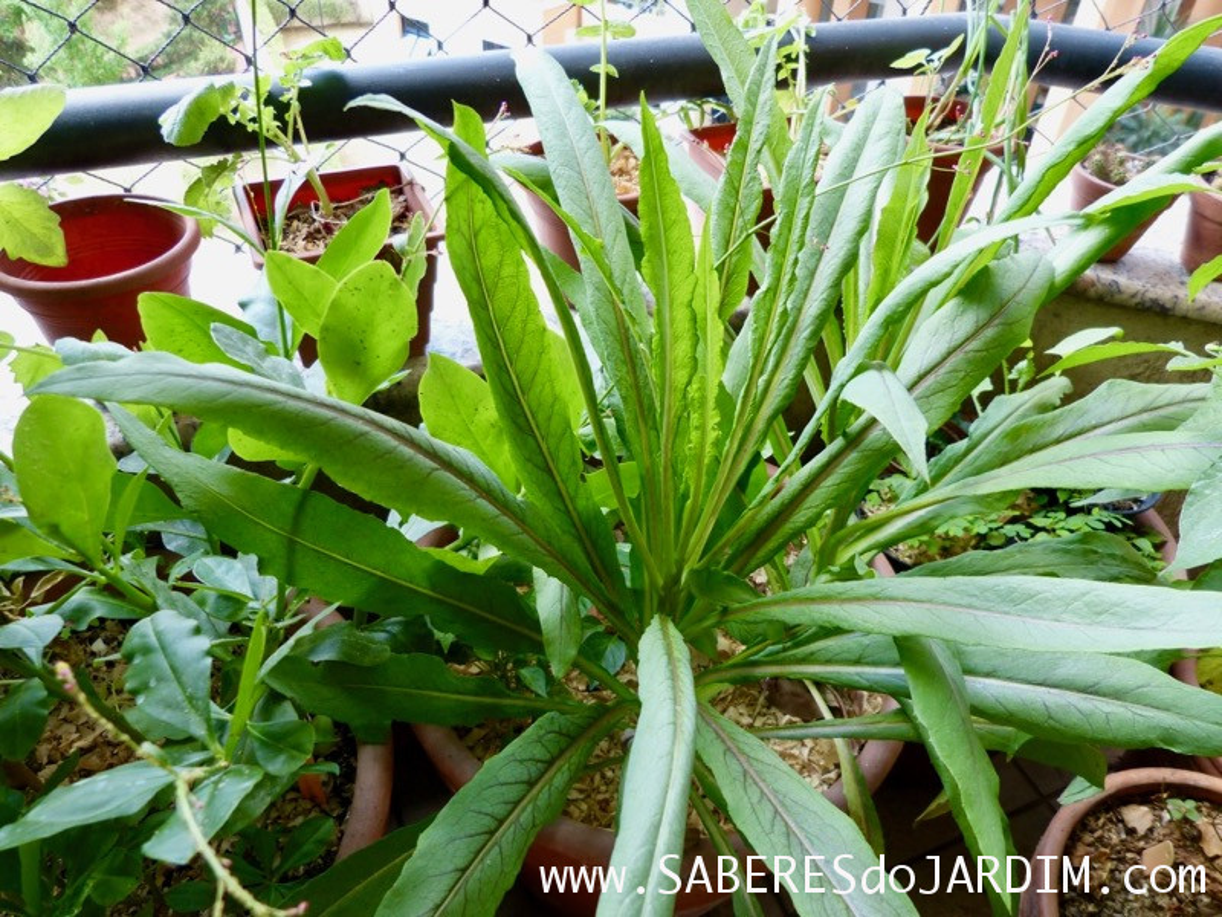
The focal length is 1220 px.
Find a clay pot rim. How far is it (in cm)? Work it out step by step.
Location: (567, 826)
Edges: (448, 780), (901, 743)
Span in the image = sqrt((901 - 448)^2 + (780 - 743)^2) = 455 px
Real span ≈ 25.8 cm
Depth = focal length * real span / span in the image = 1220 * 25.8 / 455 = 69.2 cm
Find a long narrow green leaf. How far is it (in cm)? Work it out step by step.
Location: (338, 450)
Edges: (72, 367), (599, 587)
Span in the image = sqrt((599 - 72)^2 + (587 - 367)^2) = 571 px
Real span ≈ 24.2 cm
Depth = focal length * real span / span in the image = 1220 * 24.2 / 571 = 51.7 cm
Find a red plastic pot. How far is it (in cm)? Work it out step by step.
Location: (344, 194)
Edges: (242, 185), (436, 269)
Span in the image = sqrt((436 - 242)^2 + (269 - 185)^2) = 211 px
Real span ≈ 15.6 cm
Depth = focal length * real span / span in the image = 1220 * 15.6 / 211 = 90.2 cm
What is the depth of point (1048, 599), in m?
0.532
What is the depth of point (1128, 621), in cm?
51.6
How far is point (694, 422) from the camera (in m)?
0.622
